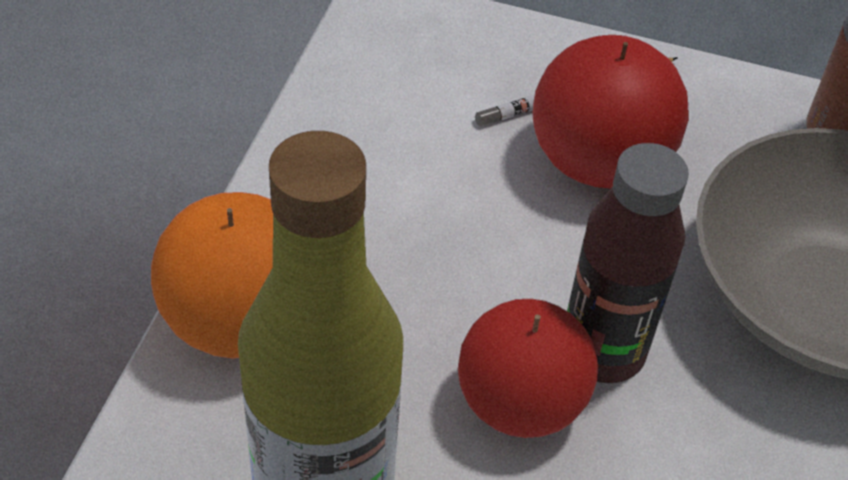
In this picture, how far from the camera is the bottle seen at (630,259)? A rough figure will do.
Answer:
550 millimetres.
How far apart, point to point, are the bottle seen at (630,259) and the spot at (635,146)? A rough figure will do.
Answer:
49 millimetres.
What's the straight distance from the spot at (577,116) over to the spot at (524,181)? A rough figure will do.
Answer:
64 millimetres.
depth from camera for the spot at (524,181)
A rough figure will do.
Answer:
704 millimetres.
